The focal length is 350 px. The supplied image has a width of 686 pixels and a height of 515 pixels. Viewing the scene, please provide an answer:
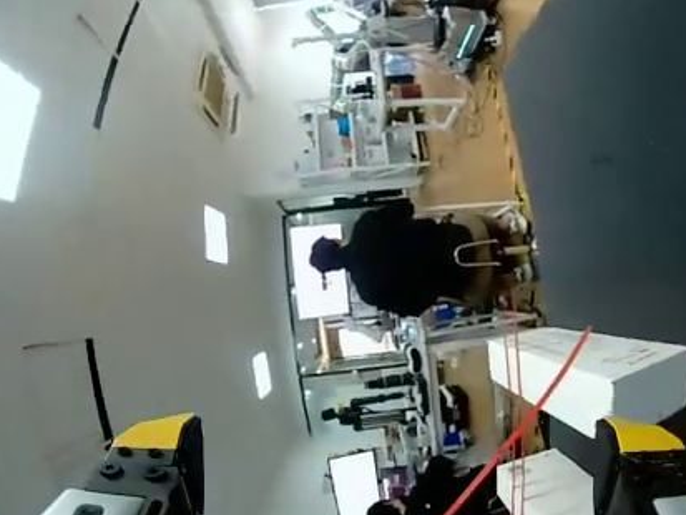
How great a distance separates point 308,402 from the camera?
5.90 m

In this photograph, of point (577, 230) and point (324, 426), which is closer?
point (577, 230)

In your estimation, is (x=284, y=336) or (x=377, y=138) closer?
(x=377, y=138)

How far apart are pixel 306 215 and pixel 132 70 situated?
429.6cm

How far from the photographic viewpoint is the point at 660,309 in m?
0.23

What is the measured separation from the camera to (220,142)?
3993 mm

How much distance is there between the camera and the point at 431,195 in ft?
14.72

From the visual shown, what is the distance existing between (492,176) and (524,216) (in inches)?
22.12

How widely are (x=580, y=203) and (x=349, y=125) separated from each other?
4.62 meters

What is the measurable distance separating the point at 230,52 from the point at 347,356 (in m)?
5.19

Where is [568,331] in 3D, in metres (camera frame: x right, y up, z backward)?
(0.308, -0.101, -0.402)

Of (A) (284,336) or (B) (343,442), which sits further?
(A) (284,336)

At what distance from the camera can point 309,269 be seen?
7.626 ft

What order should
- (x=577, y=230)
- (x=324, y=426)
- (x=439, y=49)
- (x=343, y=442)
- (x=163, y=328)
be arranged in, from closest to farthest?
1. (x=577, y=230)
2. (x=439, y=49)
3. (x=163, y=328)
4. (x=343, y=442)
5. (x=324, y=426)

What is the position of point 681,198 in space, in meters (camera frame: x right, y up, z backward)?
(0.292, 0.058, -0.196)

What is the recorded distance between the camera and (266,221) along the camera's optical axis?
5881mm

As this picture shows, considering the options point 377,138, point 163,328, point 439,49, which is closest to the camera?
point 439,49

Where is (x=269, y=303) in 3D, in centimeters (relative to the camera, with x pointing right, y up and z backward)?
(-122.7, -74.4, -572.1)

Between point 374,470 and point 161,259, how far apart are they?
2.34m

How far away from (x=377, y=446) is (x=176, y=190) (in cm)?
466.7

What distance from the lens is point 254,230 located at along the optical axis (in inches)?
206.60

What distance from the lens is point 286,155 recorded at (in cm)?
489.2

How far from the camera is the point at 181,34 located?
2.71m
